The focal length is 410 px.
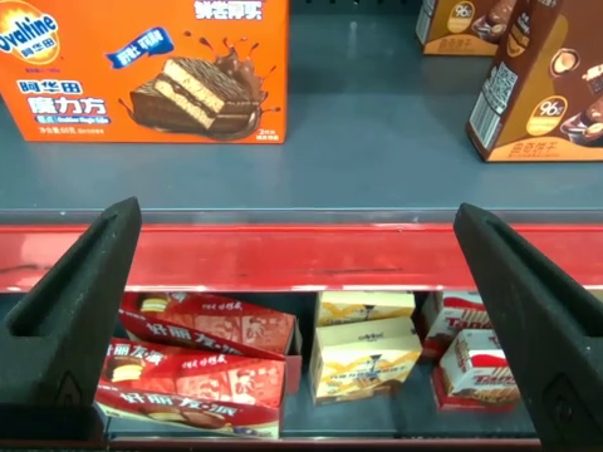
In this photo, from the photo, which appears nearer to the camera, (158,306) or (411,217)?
(411,217)

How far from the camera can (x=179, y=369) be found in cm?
50.6

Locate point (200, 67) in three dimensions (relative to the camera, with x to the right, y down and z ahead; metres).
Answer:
(-0.064, -0.101, 0.256)

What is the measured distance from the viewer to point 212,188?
25.9cm

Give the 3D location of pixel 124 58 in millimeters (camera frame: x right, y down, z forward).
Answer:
(-112, -106, 251)

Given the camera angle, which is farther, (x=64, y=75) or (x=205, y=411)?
(x=205, y=411)

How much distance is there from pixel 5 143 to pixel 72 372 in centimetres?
28.4

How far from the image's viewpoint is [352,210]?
24.5 centimetres

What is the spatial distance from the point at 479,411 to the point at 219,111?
1.804 ft

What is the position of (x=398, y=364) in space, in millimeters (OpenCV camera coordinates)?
(120, 174, 526)

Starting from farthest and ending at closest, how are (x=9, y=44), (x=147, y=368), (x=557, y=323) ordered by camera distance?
(x=147, y=368) → (x=9, y=44) → (x=557, y=323)

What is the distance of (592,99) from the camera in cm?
24.6

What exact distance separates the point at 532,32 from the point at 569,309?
19.3cm

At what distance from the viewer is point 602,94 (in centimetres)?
24.4

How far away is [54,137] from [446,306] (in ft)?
1.548

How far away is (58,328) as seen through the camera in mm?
72

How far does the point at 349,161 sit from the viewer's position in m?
0.281

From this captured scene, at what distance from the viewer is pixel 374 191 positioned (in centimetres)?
26.1

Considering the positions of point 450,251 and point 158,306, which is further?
point 158,306

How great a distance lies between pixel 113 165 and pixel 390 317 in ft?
1.288

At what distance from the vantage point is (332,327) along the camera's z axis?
20.65 inches

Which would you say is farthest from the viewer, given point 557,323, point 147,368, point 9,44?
point 147,368

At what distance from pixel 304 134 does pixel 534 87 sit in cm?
14.3
